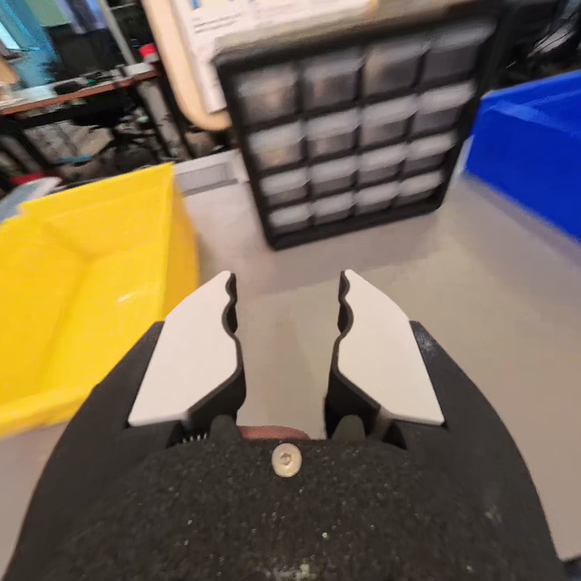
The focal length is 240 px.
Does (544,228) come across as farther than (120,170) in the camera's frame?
No

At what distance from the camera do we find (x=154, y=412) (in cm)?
6.1

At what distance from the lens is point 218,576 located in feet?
0.12

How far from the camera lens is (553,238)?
0.990 ft

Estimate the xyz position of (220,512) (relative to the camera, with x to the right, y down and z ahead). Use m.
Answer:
(-0.012, 0.039, 0.042)

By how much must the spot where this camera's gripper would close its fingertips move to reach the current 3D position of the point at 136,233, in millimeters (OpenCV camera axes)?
(-248, -82, 249)

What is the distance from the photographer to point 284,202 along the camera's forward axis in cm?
31.1

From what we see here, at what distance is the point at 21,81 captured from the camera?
2064 mm

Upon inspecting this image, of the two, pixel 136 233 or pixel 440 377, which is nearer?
pixel 440 377

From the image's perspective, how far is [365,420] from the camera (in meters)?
0.07

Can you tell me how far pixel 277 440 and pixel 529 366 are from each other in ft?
0.89

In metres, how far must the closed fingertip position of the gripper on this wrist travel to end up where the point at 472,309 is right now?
0.23

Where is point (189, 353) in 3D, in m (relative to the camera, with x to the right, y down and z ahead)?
(-0.032, 0.020, 0.077)

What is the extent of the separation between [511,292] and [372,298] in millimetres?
261

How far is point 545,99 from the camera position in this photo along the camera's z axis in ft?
1.22

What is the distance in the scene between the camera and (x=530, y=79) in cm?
227.7

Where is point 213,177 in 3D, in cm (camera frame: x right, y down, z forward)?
(-16.9, -24.8, 53.5)

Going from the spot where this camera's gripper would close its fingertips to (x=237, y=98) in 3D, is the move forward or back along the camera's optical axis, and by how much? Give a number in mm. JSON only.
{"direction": "forward", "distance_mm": 71}

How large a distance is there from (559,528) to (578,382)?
112mm

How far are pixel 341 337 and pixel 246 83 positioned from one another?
0.23 m

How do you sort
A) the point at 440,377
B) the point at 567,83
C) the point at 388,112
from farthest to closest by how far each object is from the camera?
the point at 567,83 > the point at 388,112 > the point at 440,377

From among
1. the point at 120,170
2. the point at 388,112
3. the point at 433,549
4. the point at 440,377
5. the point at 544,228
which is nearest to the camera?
the point at 433,549

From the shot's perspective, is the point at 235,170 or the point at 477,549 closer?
the point at 477,549

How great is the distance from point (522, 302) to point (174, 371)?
33.1 cm

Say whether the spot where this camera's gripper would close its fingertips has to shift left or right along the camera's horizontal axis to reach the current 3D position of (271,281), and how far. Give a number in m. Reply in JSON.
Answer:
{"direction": "left", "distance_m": 0.024}

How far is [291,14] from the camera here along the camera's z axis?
36.0 centimetres

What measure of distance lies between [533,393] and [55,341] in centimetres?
50.6
